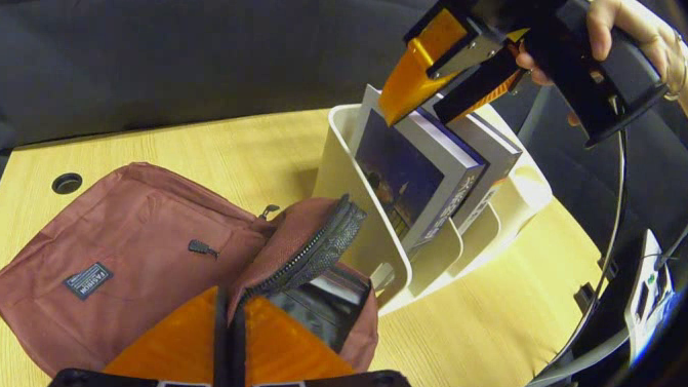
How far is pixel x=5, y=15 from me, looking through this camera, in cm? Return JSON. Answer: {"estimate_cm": 18.5}
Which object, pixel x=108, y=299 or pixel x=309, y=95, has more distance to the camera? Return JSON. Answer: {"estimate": "pixel x=309, y=95"}
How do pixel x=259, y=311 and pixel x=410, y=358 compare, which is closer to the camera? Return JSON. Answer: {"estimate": "pixel x=259, y=311"}
